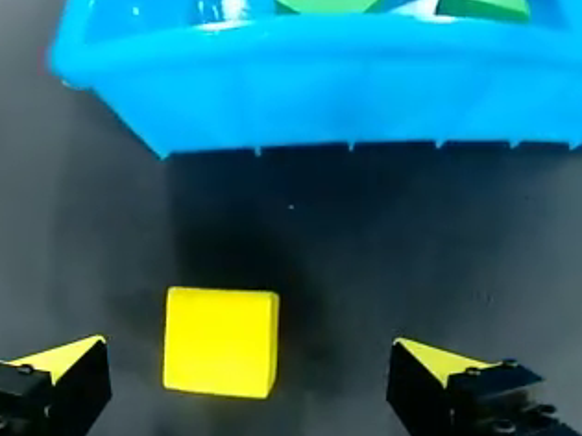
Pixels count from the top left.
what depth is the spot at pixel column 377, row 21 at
Depth: 0.077 m.
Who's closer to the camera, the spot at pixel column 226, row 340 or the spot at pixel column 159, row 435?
The spot at pixel column 226, row 340 is the nearer one.
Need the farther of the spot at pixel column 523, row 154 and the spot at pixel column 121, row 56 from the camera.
That would be the spot at pixel column 523, row 154.
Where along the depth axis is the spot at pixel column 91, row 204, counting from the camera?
It's about 0.149 m away.
